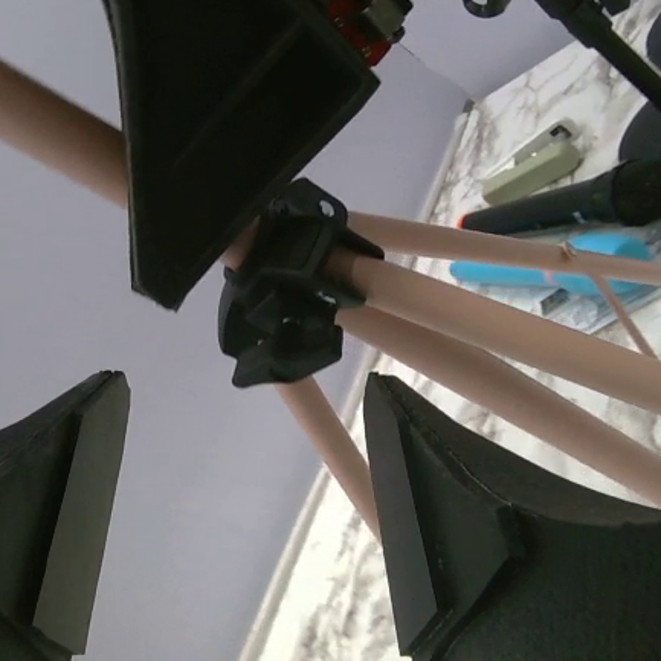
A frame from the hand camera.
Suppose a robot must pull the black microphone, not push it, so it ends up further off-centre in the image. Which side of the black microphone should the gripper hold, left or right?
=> right
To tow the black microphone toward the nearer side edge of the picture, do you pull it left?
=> no
